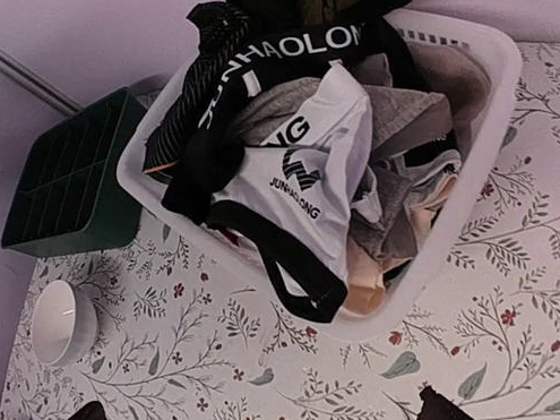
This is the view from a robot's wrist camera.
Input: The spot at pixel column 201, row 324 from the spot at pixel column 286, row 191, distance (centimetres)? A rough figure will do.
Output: Approx. 21cm
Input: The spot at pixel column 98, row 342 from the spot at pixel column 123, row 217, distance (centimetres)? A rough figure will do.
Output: Approx. 17cm
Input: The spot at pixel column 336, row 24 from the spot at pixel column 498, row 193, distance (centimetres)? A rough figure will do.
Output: Approx. 20cm
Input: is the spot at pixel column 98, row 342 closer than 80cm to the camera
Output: Yes
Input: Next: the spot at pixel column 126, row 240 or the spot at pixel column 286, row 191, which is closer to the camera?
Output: The spot at pixel column 286, row 191
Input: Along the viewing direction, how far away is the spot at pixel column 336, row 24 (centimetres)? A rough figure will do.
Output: Approx. 27cm
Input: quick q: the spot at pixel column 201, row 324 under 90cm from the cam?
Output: Yes
